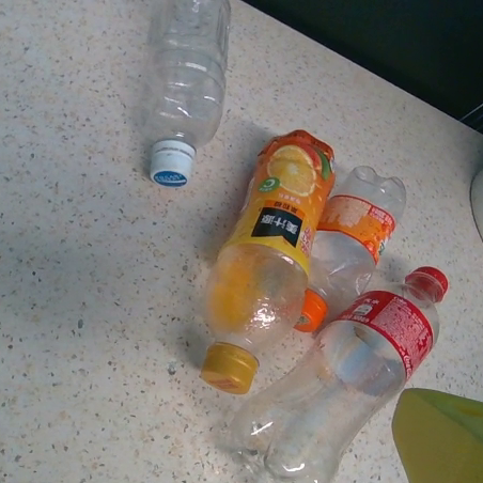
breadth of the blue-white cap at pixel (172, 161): 28 mm
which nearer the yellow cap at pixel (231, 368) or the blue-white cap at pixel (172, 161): the yellow cap
